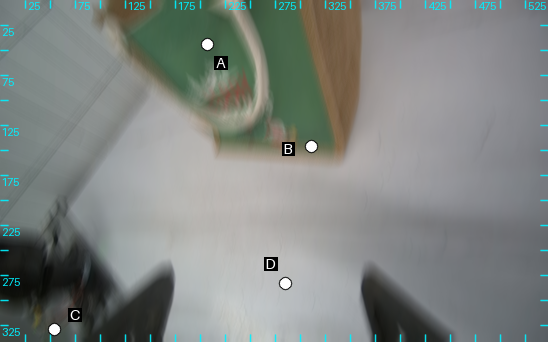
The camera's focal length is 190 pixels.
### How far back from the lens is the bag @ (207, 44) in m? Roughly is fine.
0.19 meters.

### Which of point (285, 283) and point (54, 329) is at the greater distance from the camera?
The more distant is point (54, 329).

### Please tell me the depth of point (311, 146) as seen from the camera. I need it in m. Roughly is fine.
It's roughly 0.30 meters from the lens.

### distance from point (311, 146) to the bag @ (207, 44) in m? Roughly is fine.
Somewhere around 0.19 meters.

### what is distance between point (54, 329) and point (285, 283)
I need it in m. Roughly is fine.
It's about 0.47 meters.

